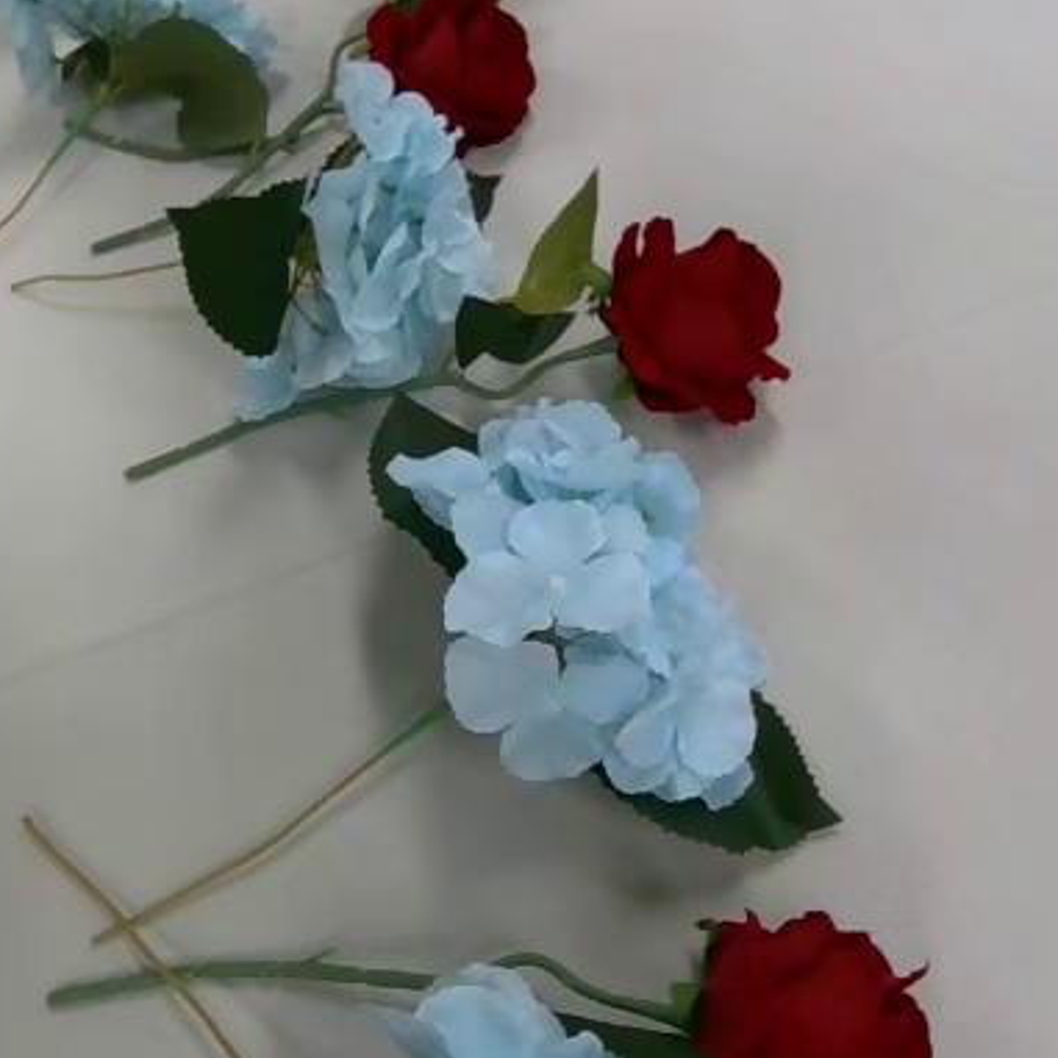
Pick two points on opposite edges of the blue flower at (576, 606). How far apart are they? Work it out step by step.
Physical size ~ 14.3 cm
Endpoints: (508, 417), (646, 796)
Apparent size = sqrt((646 - 508)**2 + (796 - 417)**2) = 403 px
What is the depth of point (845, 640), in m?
0.416
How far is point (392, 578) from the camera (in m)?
0.473
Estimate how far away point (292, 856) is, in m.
0.424
